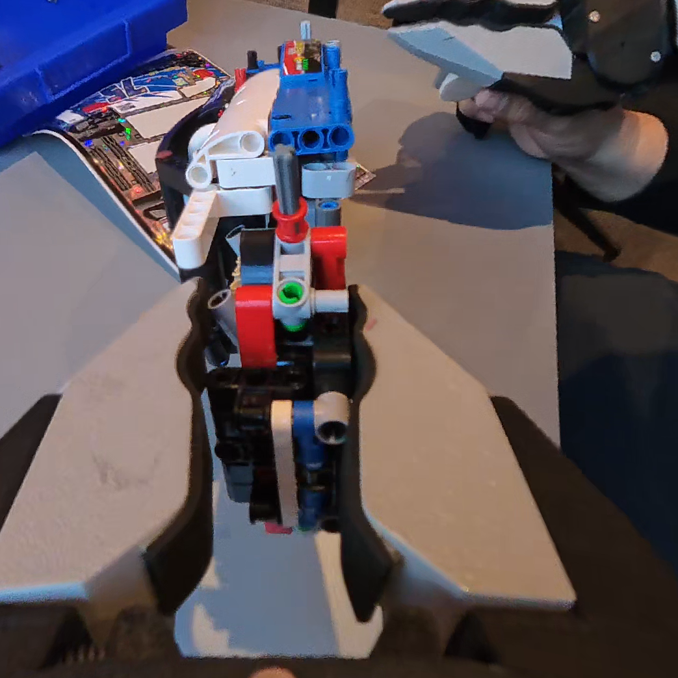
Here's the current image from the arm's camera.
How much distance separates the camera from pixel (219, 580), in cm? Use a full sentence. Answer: From the lens, pixel (219, 580) is about 22 cm away.
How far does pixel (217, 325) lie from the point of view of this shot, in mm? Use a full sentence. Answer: From where the picture was taken, pixel (217, 325) is about 125 mm away.
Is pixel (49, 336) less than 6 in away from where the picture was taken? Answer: No
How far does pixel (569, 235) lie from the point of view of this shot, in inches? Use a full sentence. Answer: The z-distance from the camera to pixel (569, 235) is 52 in.
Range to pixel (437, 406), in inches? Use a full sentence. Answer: Pixel (437, 406) is at a depth of 4 in.
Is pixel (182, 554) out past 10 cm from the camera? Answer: No
